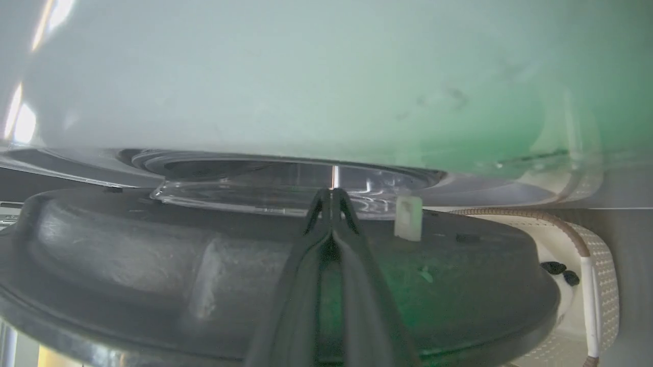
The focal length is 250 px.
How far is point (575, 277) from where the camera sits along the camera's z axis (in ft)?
1.158

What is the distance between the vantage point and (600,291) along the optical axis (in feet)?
0.865

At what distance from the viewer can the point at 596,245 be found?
285mm

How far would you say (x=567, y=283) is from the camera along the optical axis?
35.2 centimetres
